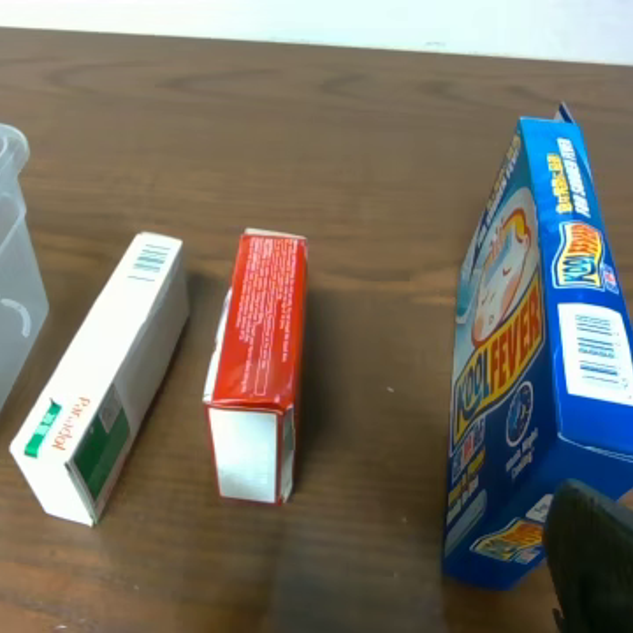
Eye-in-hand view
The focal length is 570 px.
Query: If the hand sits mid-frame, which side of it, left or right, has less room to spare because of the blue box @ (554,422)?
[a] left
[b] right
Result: b
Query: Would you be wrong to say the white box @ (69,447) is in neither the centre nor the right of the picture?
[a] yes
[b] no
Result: b
